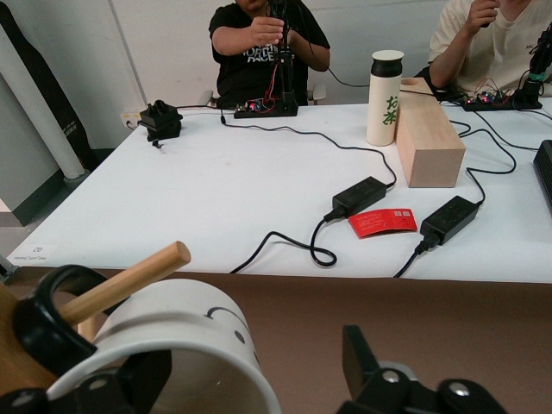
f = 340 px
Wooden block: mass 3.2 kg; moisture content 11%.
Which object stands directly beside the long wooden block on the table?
A pale bottle
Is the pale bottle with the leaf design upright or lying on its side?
The bottle is upright.
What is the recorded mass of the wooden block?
3.2 kg
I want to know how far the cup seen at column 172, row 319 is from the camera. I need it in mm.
about 140mm
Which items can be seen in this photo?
The photo shows a white mug, a wooden stick, a white table, a bottle, a wooden block, black power adapters, cables, a red packet, robotic equipment and two people.
